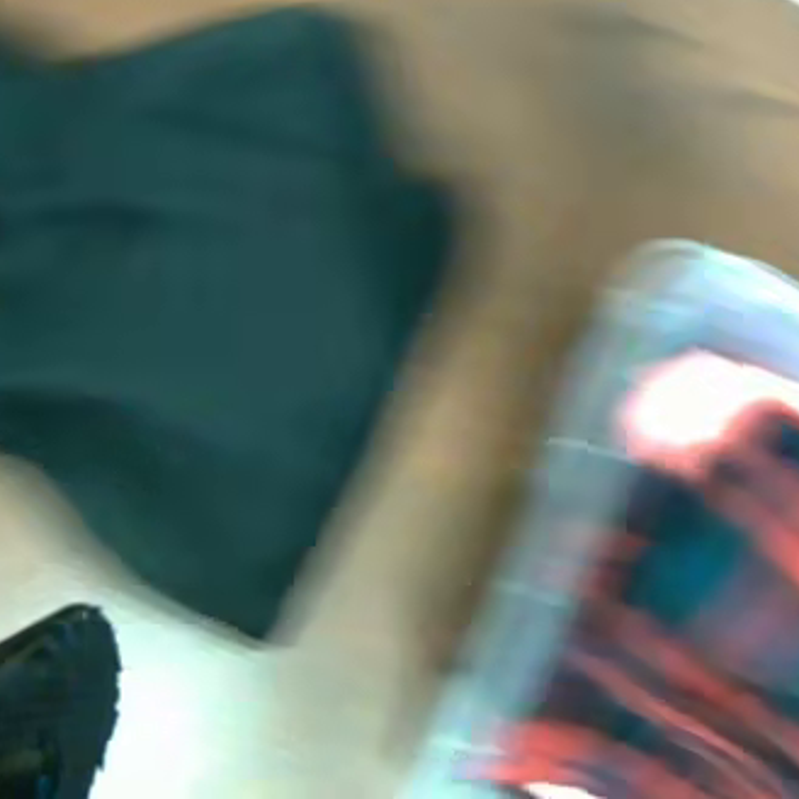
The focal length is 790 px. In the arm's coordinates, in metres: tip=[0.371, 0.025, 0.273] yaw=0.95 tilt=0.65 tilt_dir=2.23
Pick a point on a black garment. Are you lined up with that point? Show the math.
Black garment: at (59, 290)
Going straight down, the gripper lands at: (339, 531)
Offset right in the image ≈ -0.116 m
Offset up in the image ≈ 0.095 m
Image right, in the arm's axes = (cos(yaw), sin(yaw)) = (cos(0.95), sin(0.95)) = (0.582, 0.813)
Image up, in the arm's axes = (-sin(yaw), cos(yaw)) = (-0.813, 0.582)
Move = offset right × image right + offset up × image up = -0.116 × (0.582, 0.813) + 0.095 × (-0.813, 0.582) = (-0.145, -0.039) m
Target = tip + move = (0.371, 0.025) + (-0.145, -0.039) = (0.226, -0.014) m
Length of the move = √((-0.145)² + (-0.039)²) = 0.150 m
Lined up (within 0.02 m)? 0.150 ≥ 0.02, so no
